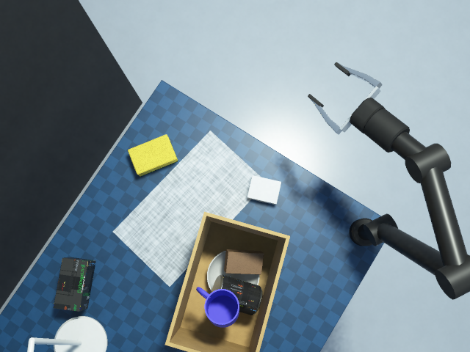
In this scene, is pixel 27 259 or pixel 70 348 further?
pixel 27 259

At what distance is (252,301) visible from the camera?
119.0 centimetres

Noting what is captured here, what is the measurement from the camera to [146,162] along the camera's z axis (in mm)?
1315

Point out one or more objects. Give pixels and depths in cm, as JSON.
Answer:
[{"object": "box", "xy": [243, 262], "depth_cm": 123.6}, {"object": "can", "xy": [241, 292], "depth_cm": 118.7}]

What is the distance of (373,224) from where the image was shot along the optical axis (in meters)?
1.142

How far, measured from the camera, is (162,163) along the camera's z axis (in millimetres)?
1315

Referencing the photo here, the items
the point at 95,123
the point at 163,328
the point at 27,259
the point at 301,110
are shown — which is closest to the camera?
the point at 163,328

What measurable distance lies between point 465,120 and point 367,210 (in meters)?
0.935

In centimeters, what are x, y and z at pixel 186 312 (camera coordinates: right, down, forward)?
(-12.5, 35.7, 129.3)

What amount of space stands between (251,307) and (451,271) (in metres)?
0.509

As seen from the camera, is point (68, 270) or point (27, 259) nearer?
point (68, 270)

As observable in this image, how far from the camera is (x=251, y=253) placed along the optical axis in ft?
4.060

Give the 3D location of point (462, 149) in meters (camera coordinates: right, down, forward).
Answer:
(0.909, -0.107, 1.985)

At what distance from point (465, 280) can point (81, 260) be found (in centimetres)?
87.6

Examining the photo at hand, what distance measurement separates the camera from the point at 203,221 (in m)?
1.112

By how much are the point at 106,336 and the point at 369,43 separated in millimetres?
1520

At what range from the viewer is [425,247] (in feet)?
3.115

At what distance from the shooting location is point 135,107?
6.465 feet
